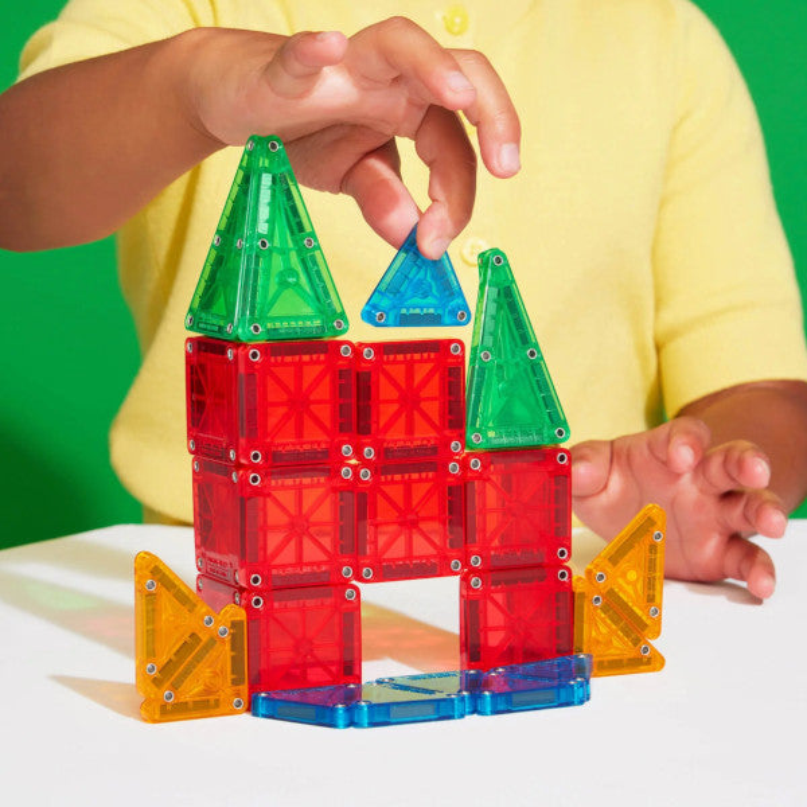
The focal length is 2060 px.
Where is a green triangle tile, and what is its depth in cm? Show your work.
Position in the image: (266, 258)
Opposite edges: (261, 137), (266, 339)
Apparent size = sqrt((266 - 261)**2 + (339 - 137)**2) = 202 px
True size ~ 5.1 cm
Depth = focal length * true size / apparent size = 2060 * 5.1 / 202 = 52.0 cm
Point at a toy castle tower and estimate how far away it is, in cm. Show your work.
Position in the image: (374, 484)
Opposite edges: (229, 198), (487, 710)
Apparent size = sqrt((487 - 229)**2 + (710 - 198)**2) = 573 px
True size ~ 14.5 cm
Depth = focal length * true size / apparent size = 2060 * 14.5 / 573 = 52.1 cm
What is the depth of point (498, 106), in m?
0.537
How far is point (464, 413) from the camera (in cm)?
53.0
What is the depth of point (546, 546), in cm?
53.9
